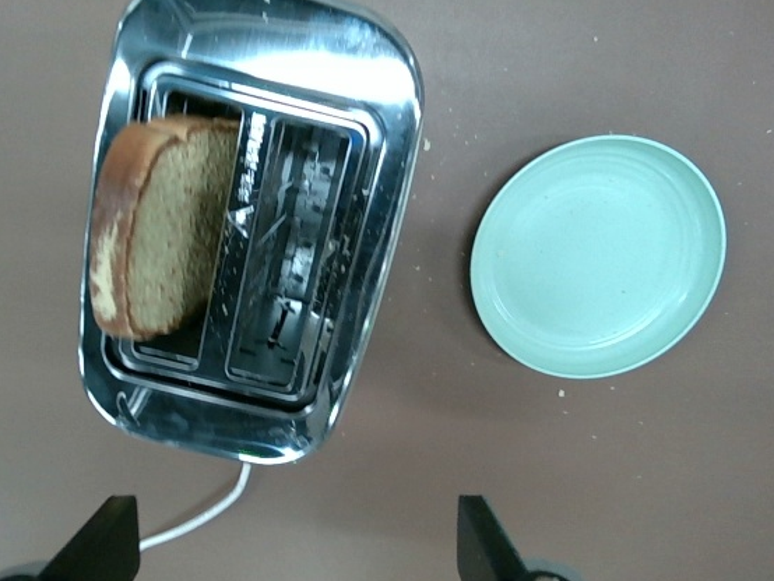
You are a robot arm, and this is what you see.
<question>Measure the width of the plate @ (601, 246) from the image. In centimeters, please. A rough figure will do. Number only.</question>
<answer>20</answer>
